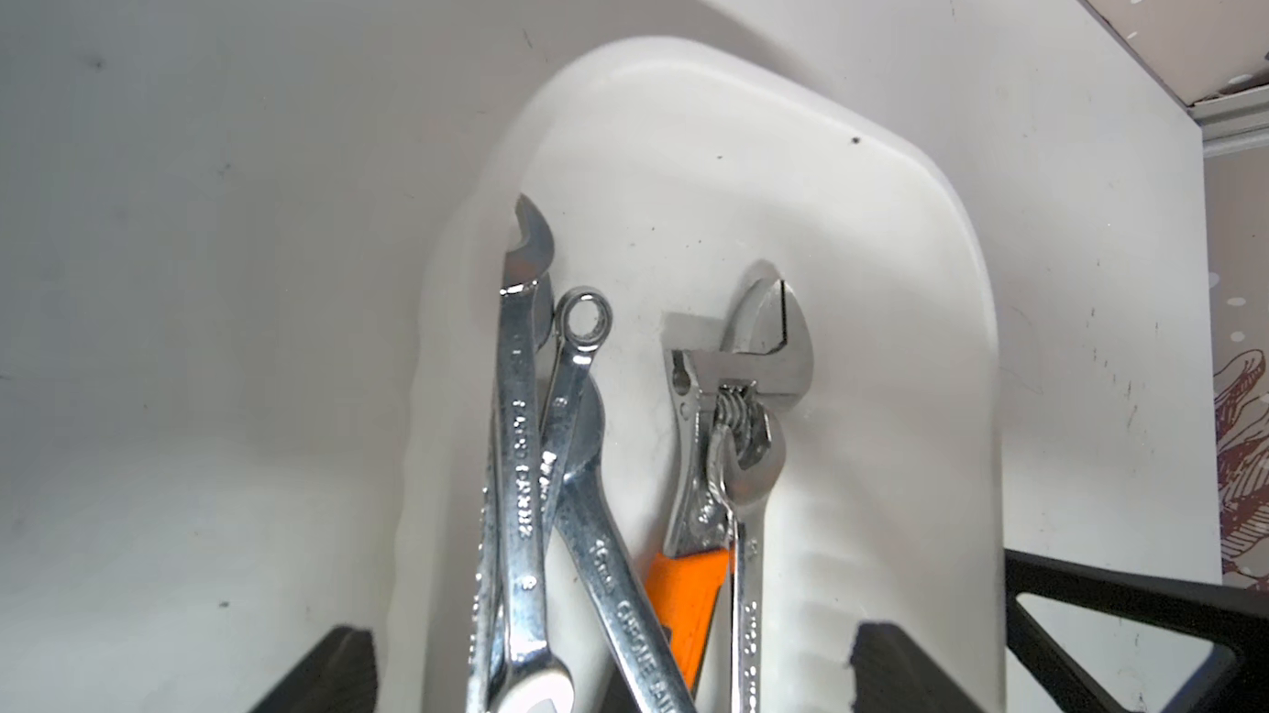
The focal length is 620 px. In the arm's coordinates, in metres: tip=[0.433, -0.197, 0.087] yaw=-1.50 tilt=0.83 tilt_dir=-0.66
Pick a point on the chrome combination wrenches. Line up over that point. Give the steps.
Chrome combination wrenches: at (524, 486)
Going straight down, the gripper lands at: (461, 554)
Offset right in the image ≈ 0.017 m
Offset up in the image ≈ 0.013 m
Image right, in the arm's axes = (cos(yaw), sin(yaw)) = (cos(-1.50), sin(-1.50)) = (0.071, -0.997)
Image up, in the arm's axes = (-sin(yaw), cos(yaw)) = (0.997, 0.071)
Move = offset right × image right + offset up × image up = 0.017 × (0.071, -0.997) + 0.013 × (0.997, 0.071) = (0.014, -0.016) m
New position = tip + move = (0.433, -0.197) + (0.014, -0.016) = (0.447, -0.213) m
Length of the move = √(0.014² + (-0.016)²) = 0.021 m
Lined up already (within 0.02 m)? 0.021 ≥ 0.02, so no
